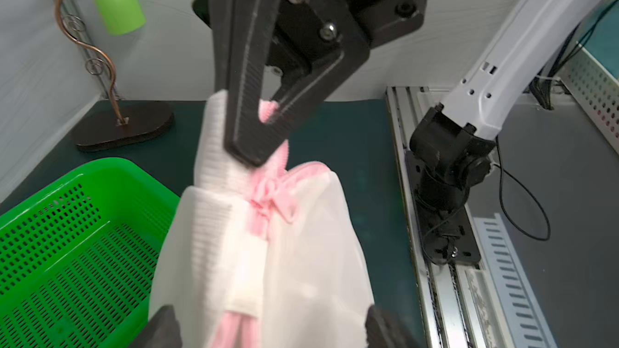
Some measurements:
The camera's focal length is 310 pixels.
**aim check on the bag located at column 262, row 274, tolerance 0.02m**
Yep

